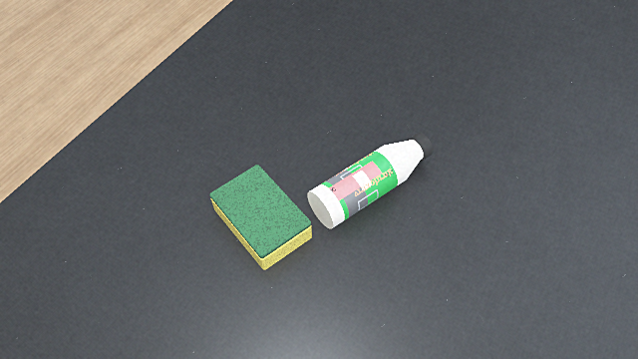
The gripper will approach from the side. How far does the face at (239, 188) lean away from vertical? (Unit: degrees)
about 90 deg
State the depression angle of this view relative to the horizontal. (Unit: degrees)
about 54 deg
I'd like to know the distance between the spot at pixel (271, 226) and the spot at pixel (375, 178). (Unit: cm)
about 12.1cm
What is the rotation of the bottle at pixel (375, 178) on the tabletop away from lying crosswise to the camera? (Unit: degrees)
about 36 deg
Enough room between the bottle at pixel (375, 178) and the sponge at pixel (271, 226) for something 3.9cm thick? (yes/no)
no
